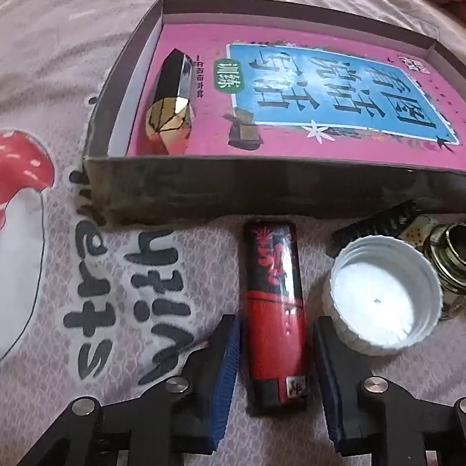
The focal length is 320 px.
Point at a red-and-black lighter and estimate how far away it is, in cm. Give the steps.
Position in the image: (274, 307)
Edge pixels: (244, 318), (304, 313)
Apparent span = √((304 - 244)² + (318 - 313)²) = 60 px
Real span ≈ 2.3 cm
Depth = focal length · real span / apparent span = 320 · 2.3 / 60 = 12.3 cm
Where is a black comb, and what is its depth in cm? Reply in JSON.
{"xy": [374, 225], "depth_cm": 14.6}
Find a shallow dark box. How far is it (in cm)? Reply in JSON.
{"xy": [285, 194], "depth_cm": 13.2}
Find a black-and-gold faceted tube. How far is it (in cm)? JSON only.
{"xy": [170, 107], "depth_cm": 13.4}
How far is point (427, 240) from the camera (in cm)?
13.6
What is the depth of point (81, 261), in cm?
10.9
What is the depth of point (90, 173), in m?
0.103
